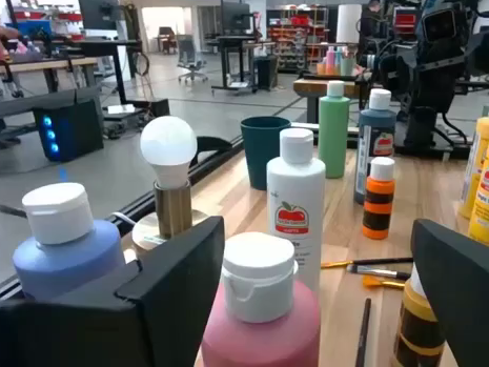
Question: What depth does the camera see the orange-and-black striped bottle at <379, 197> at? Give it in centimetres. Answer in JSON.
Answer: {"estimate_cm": 36}

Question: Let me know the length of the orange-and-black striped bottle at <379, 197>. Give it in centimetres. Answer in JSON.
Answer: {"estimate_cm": 9}

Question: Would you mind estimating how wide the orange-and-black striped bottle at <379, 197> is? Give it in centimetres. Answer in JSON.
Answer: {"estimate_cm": 3}

